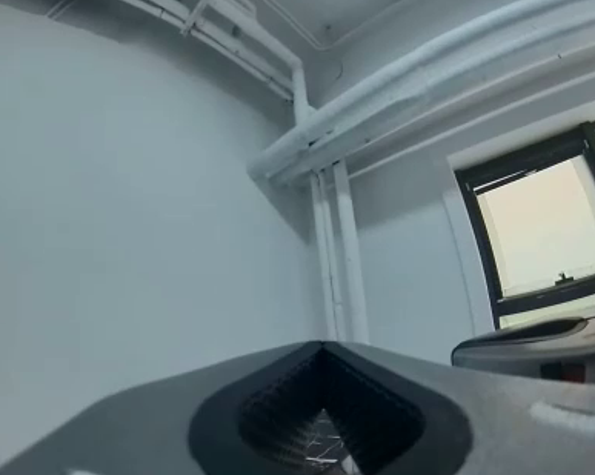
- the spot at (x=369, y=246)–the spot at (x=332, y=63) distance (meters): 1.462
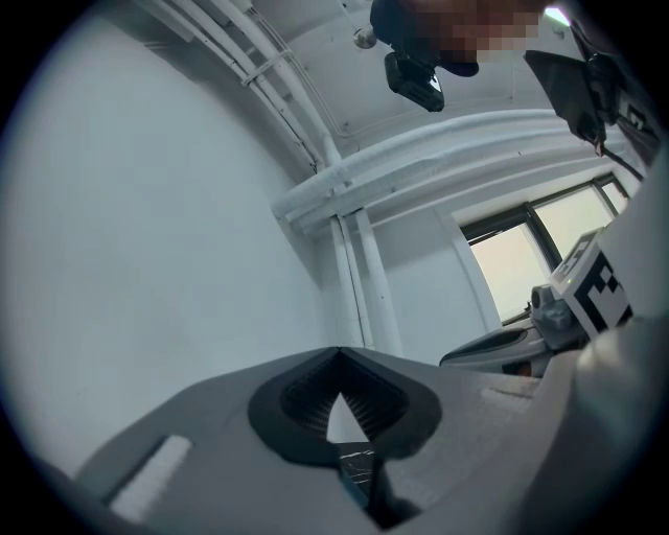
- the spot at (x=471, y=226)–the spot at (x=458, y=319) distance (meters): 0.827
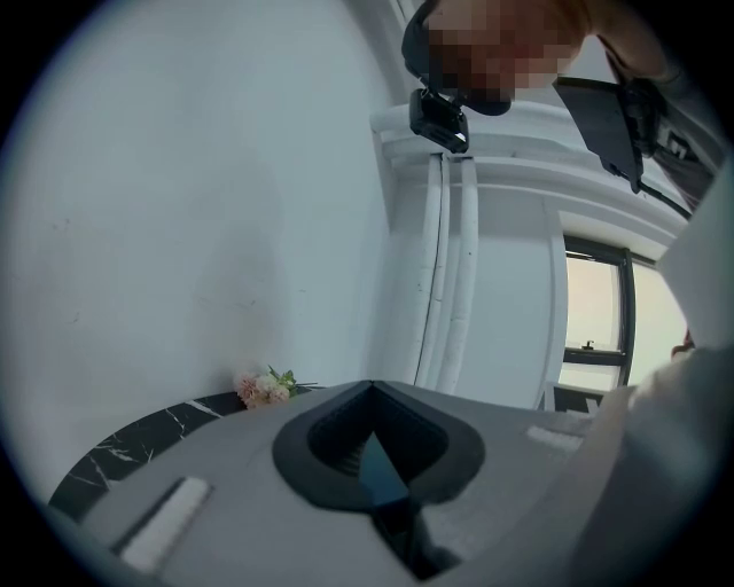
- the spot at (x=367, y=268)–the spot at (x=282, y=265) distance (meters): 0.493
